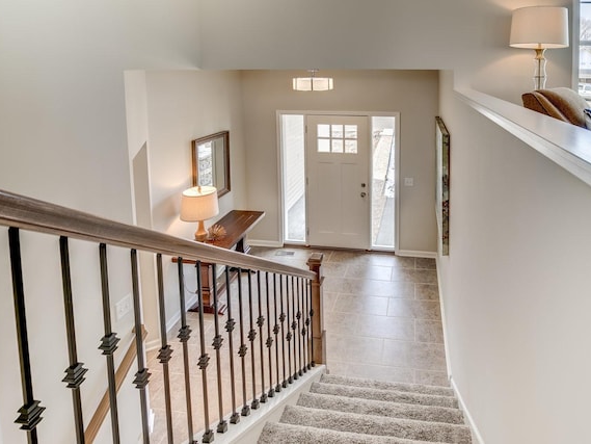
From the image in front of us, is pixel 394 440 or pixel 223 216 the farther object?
pixel 223 216

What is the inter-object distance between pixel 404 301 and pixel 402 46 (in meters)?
3.15

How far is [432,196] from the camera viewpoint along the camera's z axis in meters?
7.98

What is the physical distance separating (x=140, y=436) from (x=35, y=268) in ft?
5.96

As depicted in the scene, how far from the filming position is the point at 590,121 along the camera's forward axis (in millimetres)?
2901

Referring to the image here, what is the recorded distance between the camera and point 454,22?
4.48 m

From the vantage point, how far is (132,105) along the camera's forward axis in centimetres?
417

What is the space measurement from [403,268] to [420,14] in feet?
13.0

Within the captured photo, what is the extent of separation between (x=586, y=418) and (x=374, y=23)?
3.80 m

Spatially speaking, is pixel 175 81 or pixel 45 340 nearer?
pixel 45 340

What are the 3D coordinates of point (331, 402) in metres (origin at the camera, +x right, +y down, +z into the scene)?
(0.22, 1.10, 3.61)

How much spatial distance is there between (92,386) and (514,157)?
7.59 feet

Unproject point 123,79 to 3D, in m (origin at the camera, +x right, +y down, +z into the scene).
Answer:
(-0.98, -0.81, 3.34)

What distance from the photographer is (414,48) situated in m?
4.56

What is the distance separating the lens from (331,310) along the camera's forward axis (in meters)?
6.49

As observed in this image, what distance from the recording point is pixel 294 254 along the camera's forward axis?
834 centimetres

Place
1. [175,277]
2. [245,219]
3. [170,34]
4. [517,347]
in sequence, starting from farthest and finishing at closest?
[245,219], [175,277], [170,34], [517,347]

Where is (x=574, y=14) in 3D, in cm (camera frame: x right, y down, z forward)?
(213, -158, 455)

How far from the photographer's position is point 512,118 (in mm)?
2257

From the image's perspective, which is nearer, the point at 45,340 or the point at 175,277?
the point at 45,340

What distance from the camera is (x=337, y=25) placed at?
464cm

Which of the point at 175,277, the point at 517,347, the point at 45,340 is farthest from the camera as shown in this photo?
the point at 175,277

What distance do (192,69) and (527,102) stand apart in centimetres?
262
